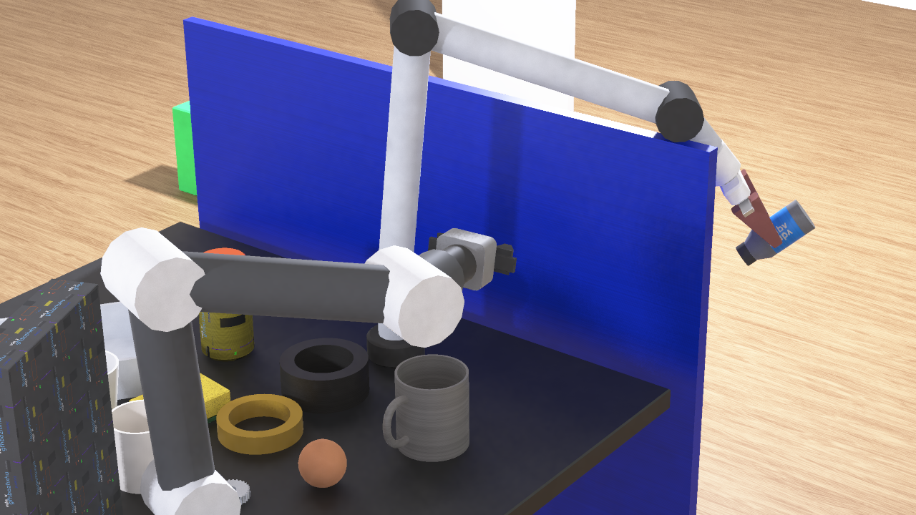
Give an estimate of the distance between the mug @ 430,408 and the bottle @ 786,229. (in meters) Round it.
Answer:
Looks like 0.5 metres.
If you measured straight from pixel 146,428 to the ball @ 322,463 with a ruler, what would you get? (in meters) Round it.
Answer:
Around 0.2 metres.
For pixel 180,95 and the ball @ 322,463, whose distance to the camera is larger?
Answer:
Pixel 180,95, I'd say.
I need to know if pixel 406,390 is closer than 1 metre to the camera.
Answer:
No
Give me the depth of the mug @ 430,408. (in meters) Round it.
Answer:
Depth: 2.1 metres.
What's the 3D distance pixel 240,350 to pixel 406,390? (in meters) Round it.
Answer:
~0.3 metres
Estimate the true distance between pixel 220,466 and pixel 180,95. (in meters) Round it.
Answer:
Best guess: 3.5 metres.
